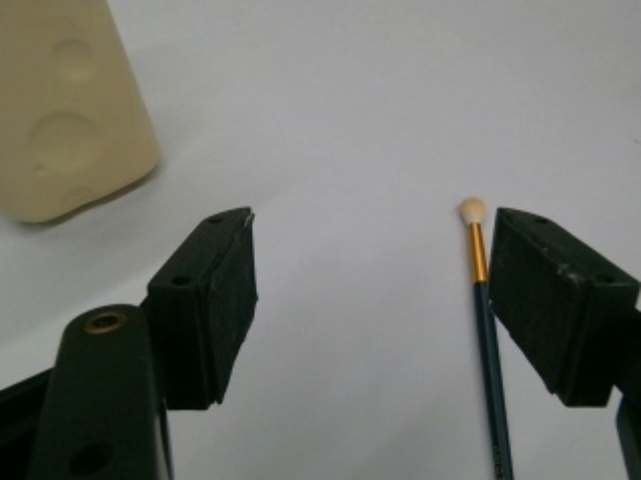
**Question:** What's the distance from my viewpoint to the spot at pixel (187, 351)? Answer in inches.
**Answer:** 3.0 inches

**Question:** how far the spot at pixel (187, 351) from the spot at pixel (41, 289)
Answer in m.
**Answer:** 0.161 meters

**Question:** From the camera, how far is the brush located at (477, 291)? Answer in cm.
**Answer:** 19.7 centimeters

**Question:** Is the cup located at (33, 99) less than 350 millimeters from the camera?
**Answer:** yes

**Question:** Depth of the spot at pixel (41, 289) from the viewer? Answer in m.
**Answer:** 0.201 meters

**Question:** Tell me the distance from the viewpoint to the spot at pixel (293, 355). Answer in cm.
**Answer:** 18.4 centimeters

